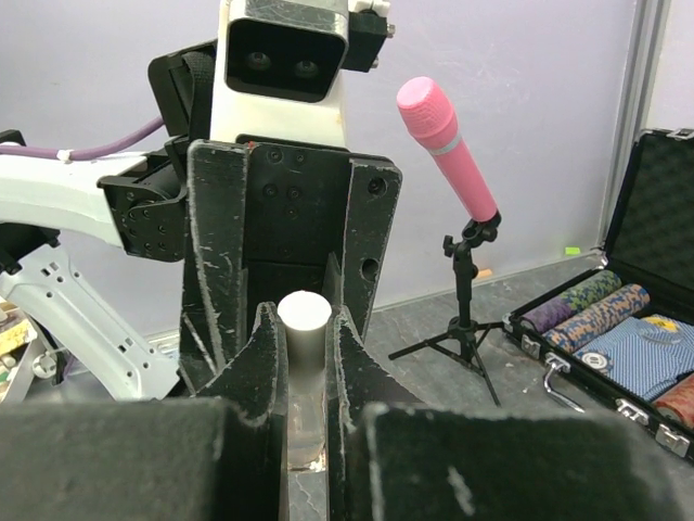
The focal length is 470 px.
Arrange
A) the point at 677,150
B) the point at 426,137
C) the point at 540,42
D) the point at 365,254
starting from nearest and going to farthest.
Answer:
1. the point at 365,254
2. the point at 426,137
3. the point at 677,150
4. the point at 540,42

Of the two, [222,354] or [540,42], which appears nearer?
[222,354]

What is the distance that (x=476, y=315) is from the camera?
0.748 metres

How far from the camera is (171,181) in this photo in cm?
29.7

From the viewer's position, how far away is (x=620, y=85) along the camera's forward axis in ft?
2.546

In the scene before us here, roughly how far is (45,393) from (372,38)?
79.8 cm

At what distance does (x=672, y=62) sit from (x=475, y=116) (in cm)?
28.4

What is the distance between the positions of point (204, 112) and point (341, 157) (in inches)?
3.88

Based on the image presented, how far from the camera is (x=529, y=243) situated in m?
0.902

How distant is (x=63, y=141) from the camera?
0.621 m

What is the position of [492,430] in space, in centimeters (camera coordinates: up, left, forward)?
(-1.2, -1.0, 3.4)

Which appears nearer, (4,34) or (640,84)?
(4,34)

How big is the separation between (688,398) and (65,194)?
2.067ft

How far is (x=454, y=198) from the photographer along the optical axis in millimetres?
814

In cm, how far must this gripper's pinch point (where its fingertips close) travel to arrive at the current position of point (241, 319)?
3.5

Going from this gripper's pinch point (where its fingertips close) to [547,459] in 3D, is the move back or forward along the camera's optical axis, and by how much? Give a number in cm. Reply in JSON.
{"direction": "back", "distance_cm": 11.6}

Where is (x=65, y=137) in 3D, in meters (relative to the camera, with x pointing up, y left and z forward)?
(0.170, 0.388, 0.618)

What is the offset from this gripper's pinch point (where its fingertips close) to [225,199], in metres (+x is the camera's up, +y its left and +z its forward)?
(0.040, 0.033, 0.020)

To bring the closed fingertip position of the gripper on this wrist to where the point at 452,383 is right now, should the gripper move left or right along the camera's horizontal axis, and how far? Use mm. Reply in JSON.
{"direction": "right", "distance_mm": 153}

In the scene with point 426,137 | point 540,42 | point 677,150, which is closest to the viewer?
point 426,137

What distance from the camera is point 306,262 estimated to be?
19.9 cm

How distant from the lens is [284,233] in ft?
0.635

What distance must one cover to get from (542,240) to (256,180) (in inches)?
32.50

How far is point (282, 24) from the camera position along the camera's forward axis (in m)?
0.155

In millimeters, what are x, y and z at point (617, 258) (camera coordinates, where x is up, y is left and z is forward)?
(2, -410, 738)

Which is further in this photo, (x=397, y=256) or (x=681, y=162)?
(x=397, y=256)

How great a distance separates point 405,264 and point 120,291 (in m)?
0.493
